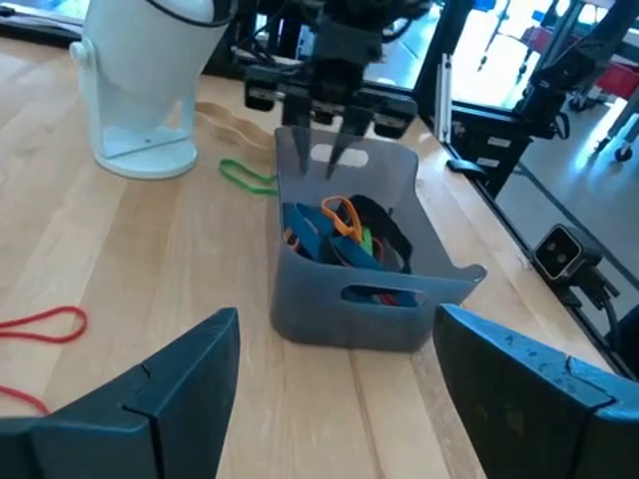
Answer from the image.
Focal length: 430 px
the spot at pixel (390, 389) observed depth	12 in.
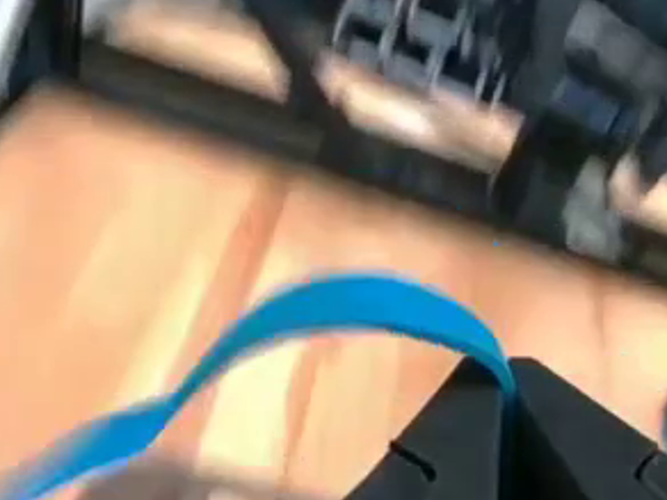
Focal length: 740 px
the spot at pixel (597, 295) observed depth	21 in.
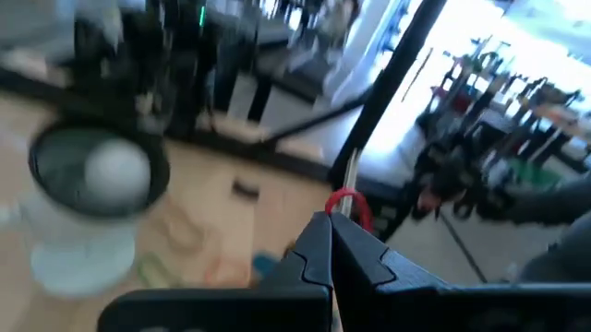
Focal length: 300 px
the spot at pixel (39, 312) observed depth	12 in.
